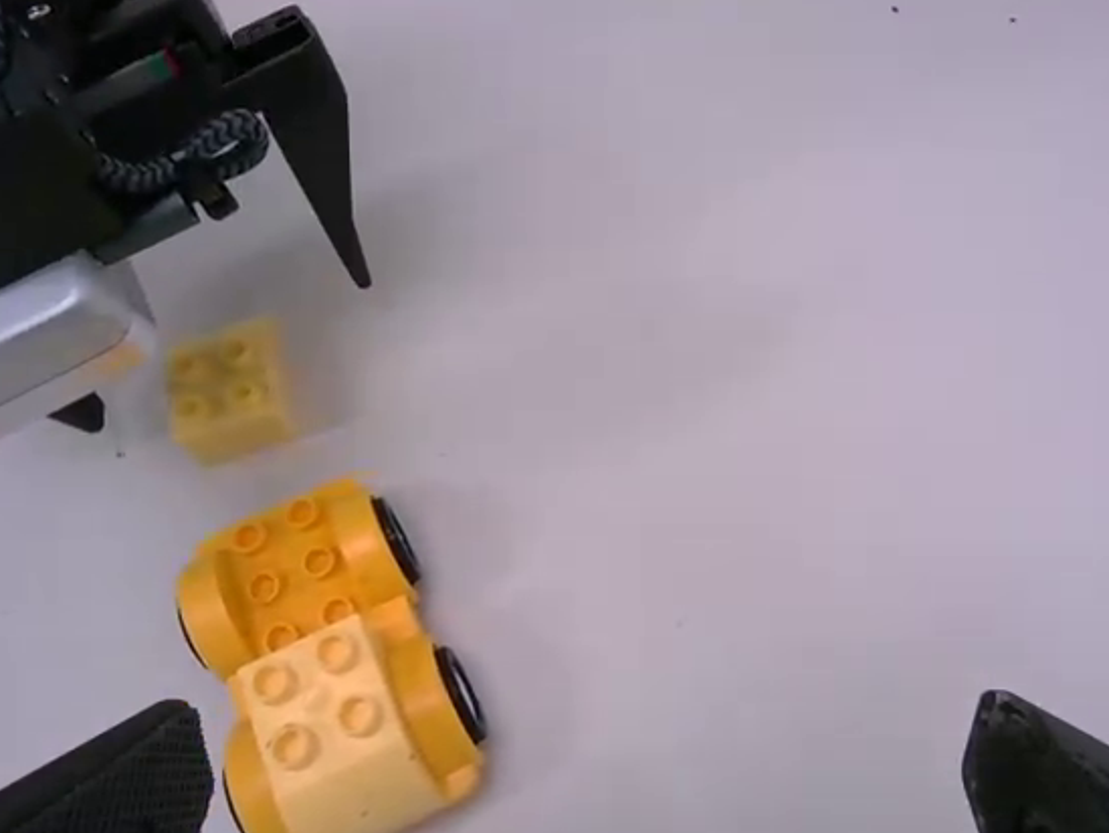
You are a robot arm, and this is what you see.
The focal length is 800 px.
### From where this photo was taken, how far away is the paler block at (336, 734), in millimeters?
178

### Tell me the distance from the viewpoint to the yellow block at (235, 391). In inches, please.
9.7

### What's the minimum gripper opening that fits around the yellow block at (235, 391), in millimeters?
36

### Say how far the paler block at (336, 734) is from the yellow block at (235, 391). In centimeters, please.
11.9

